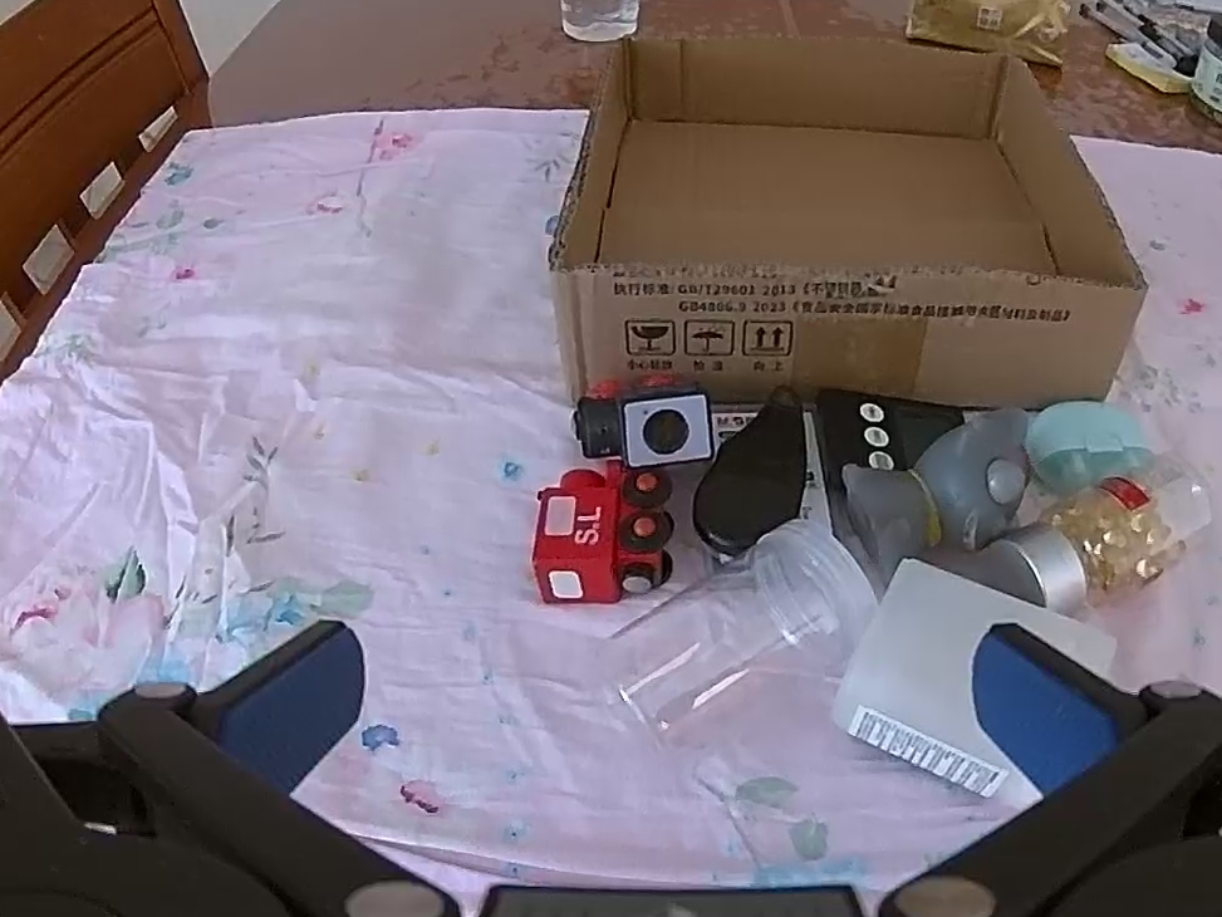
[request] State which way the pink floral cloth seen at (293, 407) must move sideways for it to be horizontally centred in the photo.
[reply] right
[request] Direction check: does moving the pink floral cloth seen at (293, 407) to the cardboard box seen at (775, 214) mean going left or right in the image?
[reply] right
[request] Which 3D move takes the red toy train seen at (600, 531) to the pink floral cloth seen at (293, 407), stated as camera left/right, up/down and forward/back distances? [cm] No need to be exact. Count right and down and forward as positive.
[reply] (-15, -5, 8)
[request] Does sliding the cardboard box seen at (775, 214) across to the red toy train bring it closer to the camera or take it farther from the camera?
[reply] closer
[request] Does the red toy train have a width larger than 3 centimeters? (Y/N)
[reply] Y
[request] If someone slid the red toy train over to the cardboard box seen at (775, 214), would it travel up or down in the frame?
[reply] up
